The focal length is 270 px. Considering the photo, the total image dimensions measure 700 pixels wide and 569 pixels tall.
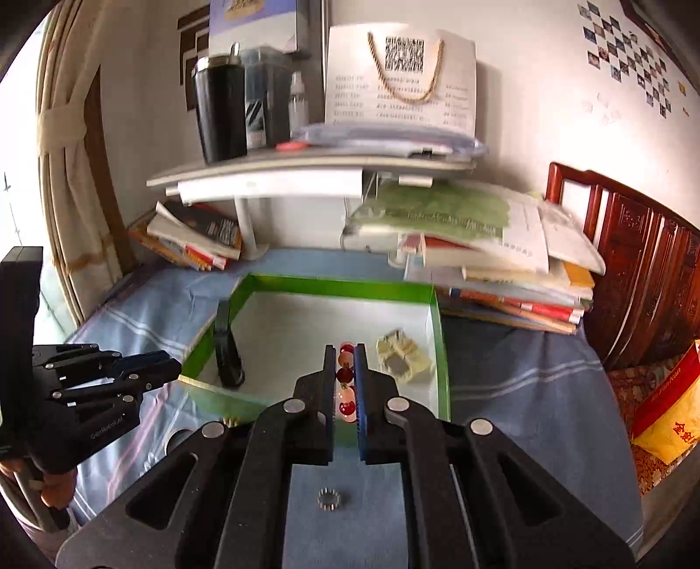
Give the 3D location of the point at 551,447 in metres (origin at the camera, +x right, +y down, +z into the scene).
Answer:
(0.237, 0.189, 0.199)

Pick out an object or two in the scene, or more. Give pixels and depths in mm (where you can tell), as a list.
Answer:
- black tumbler (219, 114): 272 mm
- shelf (306, 169): 258 mm
- small ring (329, 499)

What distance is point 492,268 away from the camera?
313 millimetres

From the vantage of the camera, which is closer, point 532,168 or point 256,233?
point 532,168

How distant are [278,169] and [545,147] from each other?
539mm

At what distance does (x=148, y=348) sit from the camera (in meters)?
0.34

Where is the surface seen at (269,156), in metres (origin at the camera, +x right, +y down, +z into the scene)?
(-0.092, -0.152, 0.286)

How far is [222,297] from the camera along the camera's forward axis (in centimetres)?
46.2

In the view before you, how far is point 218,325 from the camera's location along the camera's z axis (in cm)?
29.3

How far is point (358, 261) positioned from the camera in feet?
1.90

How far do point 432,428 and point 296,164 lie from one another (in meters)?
0.27

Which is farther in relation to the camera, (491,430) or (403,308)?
(403,308)

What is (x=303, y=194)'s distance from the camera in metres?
0.27

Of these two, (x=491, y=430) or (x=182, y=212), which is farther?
(x=182, y=212)

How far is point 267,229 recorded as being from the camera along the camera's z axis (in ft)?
2.08

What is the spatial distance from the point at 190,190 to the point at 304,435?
13.21 inches

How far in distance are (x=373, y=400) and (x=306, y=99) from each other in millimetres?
429

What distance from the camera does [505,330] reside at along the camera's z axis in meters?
0.35
